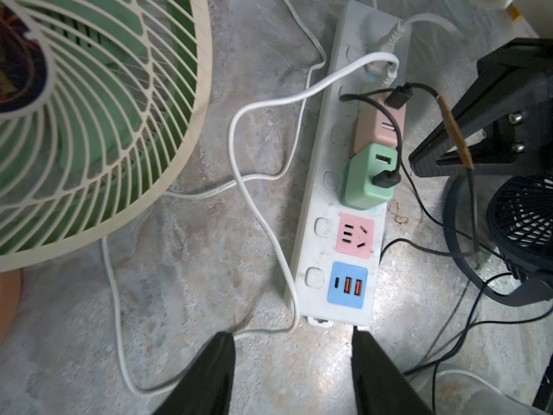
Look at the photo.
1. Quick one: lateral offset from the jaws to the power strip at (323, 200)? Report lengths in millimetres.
That's 27 millimetres to the right.
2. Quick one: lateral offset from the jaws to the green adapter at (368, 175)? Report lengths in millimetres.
That's 56 millimetres to the right.
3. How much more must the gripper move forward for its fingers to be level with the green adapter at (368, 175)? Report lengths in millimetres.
102 millimetres in the pointing direction.
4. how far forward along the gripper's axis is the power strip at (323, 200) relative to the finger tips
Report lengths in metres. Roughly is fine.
Roughly 0.13 metres.
